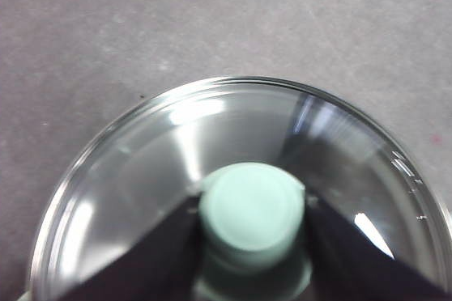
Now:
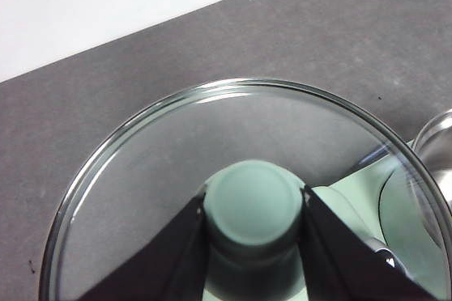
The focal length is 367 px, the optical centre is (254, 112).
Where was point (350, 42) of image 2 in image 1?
[93, 27]
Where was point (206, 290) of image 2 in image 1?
moved
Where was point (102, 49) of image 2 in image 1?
out of view
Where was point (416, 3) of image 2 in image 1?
out of view
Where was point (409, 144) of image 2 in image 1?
hidden
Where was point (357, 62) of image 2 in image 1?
[106, 53]
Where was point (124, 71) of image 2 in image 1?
out of view
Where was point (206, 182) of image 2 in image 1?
moved
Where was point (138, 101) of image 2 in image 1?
out of view
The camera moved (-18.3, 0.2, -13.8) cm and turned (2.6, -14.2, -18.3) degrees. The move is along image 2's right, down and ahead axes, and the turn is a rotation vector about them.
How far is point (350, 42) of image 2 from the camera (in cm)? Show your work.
Same point in image 1: (93, 27)
Lens distortion: small
With the camera's turn undone = (93, 27) rotated by (-2.6, 14.2, 18.3) degrees = (221, 20)
Disparity in x = 221 − 350 = -129 px
Pixels from centre = 221 − 254 = -33 px
Depth = (focal length × move right − pixels from centre × move ahead) / disparity = (367 × (-18.3) − (-33) × (-13.8)) / (-129) = (-6716.1 − 455.4) / (-129) = -7171.5 / (-129) = 55.6 cm
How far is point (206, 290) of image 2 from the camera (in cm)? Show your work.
Same point in image 1: it moved, so can't triangulate
Depth ≈ 11.2 cm
